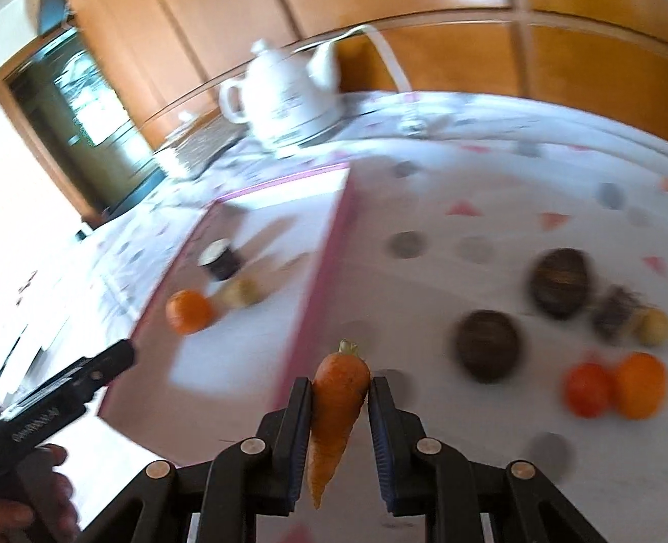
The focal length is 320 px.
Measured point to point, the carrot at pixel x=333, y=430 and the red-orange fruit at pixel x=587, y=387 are 130 millimeters apart.
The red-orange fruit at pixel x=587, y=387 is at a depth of 113 millimeters.
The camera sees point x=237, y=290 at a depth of 242 millimeters.
